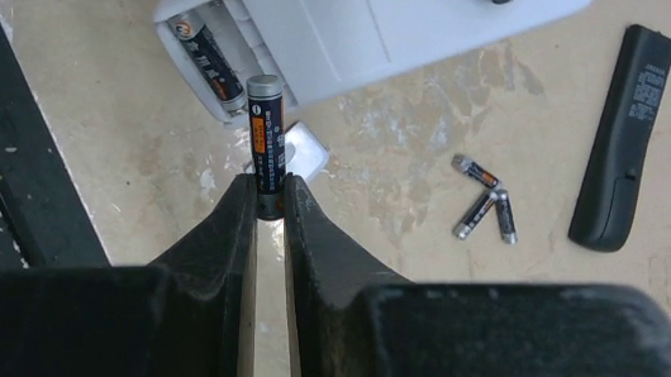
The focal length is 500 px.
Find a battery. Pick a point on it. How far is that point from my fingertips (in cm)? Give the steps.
Where the fingertips would meet: at (271, 184), depth ≈ 14.9 cm
Battery: at (263, 87), depth ≈ 13.1 cm
Forward = object depth - fingertip depth = 13.1 - 14.9 = -1.8 cm
Right of the fingertips ≈ -0.2 cm
Down from the fingertips ≈ -2.7 cm
Total distance = √(forward² + right² + down²) = √((-1.8)² + (-0.2)² + (-2.7)²) = 3.3 cm
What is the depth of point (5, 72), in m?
0.279
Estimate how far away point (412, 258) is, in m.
0.363
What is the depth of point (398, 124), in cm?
34.8
